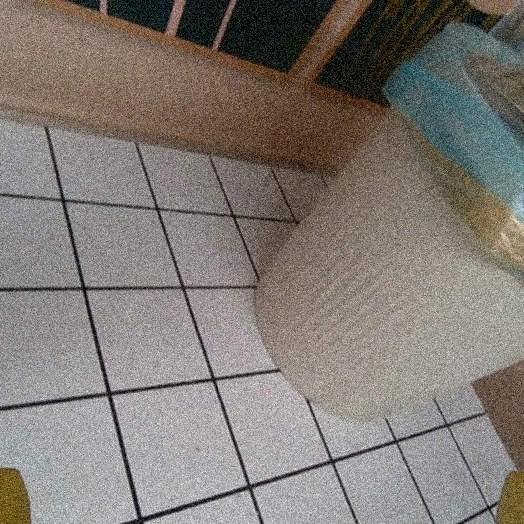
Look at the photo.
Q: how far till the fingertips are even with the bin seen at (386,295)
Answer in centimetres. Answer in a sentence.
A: In the pointing direction, the distance still to close between the jaws and the bin seen at (386,295) is 29.7 cm.
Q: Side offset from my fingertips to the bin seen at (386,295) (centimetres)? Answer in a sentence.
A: To line the gripper up with the bin seen at (386,295), it needs to move 10.0 cm to the right.
